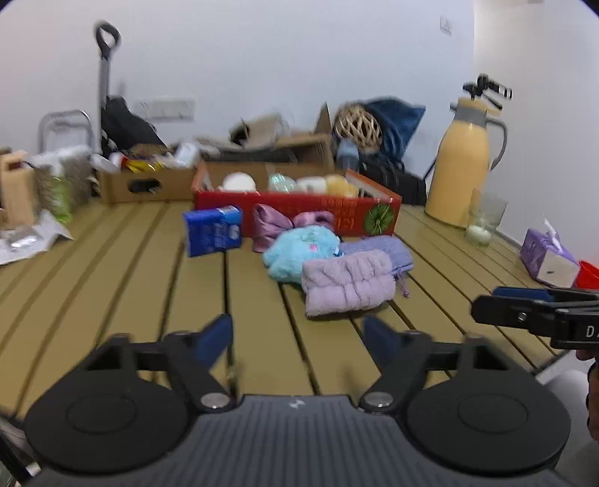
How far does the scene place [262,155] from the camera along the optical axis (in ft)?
2.06

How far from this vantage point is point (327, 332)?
0.24 meters

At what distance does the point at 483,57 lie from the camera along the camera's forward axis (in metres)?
1.01

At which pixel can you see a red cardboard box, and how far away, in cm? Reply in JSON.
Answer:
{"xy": [300, 204], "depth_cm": 39.4}

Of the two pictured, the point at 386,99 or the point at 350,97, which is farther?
the point at 350,97

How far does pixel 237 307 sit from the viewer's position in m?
0.26

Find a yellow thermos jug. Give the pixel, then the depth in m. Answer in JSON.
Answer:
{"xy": [461, 169], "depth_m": 0.536}

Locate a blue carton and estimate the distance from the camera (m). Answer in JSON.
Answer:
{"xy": [213, 230], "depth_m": 0.335}

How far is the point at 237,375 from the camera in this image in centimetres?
19.1

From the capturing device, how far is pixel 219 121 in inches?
39.47

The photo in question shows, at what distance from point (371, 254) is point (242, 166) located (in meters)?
0.39

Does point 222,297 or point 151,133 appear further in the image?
point 151,133

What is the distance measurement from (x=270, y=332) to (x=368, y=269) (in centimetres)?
11.0

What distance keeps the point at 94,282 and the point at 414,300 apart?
376 mm

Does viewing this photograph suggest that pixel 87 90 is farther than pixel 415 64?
No

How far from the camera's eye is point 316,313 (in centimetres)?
25.1

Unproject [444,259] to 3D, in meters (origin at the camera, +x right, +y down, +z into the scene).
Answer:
(0.242, 0.014, 0.418)

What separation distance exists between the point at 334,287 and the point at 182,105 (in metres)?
1.04

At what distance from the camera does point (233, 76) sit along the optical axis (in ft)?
3.05

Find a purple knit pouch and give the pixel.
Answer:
(380, 245)

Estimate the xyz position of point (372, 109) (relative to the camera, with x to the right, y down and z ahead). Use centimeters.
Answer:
(29.1, -55.7, 96.8)

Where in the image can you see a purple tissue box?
(547, 257)

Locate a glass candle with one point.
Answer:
(483,221)
